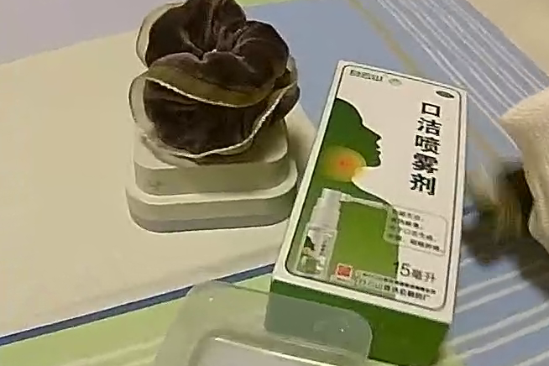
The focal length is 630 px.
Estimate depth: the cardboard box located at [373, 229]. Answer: approximately 7.4 in
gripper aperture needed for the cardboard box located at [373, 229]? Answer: approximately 2.1 in
